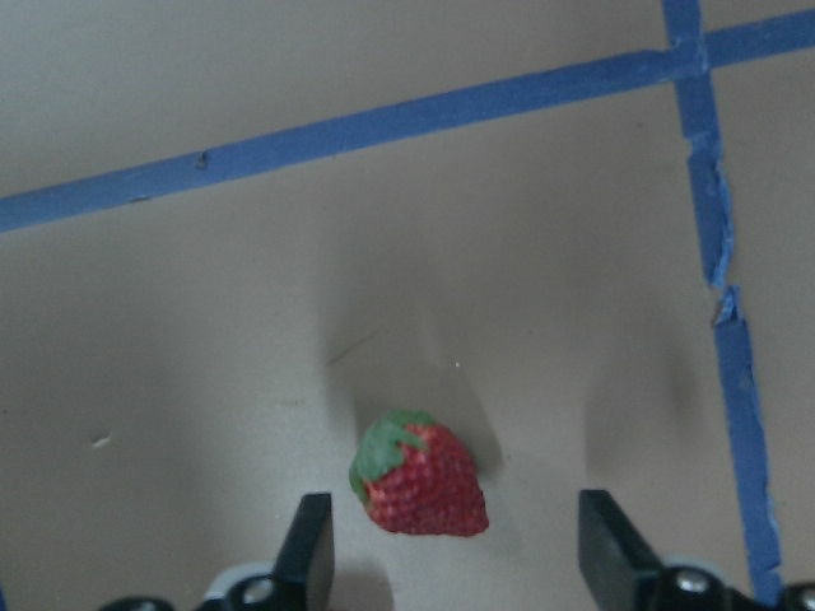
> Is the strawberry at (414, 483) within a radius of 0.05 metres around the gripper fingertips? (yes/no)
yes
